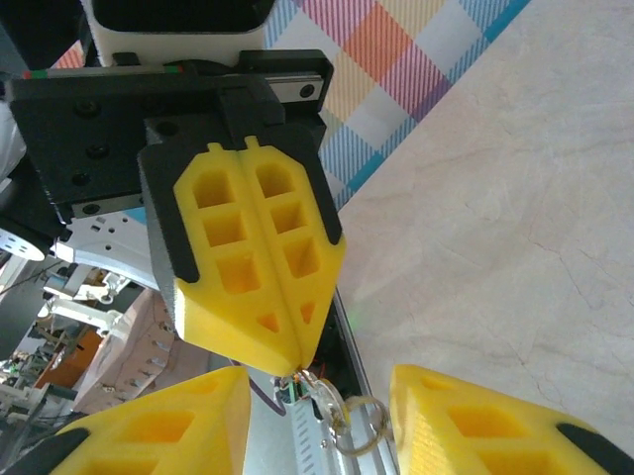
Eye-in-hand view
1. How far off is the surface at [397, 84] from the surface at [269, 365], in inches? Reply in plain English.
About 26.4 inches apart.
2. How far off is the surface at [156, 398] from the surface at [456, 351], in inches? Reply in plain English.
About 13.7 inches apart.
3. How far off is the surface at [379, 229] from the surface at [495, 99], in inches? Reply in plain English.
About 9.2 inches apart.
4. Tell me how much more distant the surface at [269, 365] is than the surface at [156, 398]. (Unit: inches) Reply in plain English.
Depth difference is 1.2 inches.
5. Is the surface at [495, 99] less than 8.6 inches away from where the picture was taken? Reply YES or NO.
NO
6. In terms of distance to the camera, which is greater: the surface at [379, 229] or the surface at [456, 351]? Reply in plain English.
Farther: the surface at [379, 229]
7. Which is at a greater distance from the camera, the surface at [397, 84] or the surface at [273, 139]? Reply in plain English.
It's the surface at [397, 84].
